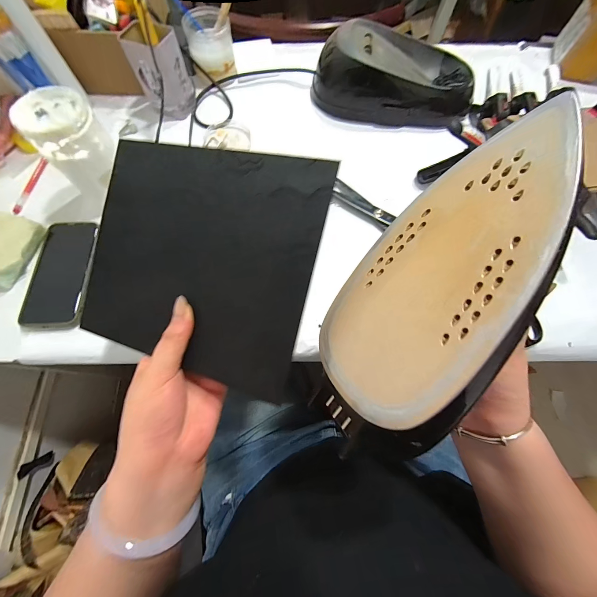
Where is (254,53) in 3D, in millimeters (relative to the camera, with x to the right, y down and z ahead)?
(-94, -524, 568)

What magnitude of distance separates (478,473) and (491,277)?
23.7cm

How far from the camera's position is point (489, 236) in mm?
150

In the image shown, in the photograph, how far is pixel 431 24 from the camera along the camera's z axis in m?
1.319

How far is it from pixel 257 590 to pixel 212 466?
272 mm

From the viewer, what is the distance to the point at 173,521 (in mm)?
216

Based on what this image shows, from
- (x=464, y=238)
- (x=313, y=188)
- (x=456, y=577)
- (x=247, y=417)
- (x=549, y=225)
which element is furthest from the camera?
(x=247, y=417)

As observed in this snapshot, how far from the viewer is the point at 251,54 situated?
0.566 m

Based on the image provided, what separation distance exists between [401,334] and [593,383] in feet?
5.318

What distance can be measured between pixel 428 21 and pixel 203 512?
2105 millimetres

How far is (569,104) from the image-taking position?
0.141 m

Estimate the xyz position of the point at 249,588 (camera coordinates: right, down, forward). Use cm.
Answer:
(-4.0, 23.7, 21.7)

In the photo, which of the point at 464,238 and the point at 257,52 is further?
the point at 257,52

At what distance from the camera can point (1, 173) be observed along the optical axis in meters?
0.464

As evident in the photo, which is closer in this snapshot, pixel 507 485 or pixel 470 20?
pixel 507 485

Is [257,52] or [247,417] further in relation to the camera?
[257,52]

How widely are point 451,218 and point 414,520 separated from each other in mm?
287

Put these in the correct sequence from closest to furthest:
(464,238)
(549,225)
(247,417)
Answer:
(549,225)
(464,238)
(247,417)

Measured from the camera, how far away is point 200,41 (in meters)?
0.493

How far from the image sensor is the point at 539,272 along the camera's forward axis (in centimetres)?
12.9

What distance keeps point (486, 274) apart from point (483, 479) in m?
0.239

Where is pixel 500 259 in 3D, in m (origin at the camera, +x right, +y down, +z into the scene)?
(0.109, -0.021, 0.143)

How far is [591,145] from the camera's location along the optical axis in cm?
46.5
